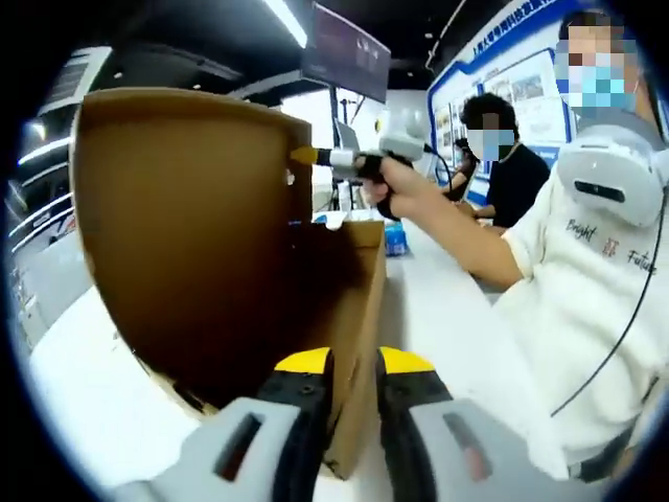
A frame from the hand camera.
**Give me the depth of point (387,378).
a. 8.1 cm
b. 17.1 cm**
a.

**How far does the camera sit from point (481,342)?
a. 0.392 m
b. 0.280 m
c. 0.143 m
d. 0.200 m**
d.

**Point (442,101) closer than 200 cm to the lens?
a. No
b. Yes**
a.

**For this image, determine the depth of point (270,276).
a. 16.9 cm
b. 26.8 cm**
b.

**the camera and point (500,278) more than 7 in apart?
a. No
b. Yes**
b.

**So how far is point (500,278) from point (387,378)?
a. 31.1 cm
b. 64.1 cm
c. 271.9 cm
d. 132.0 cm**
a.

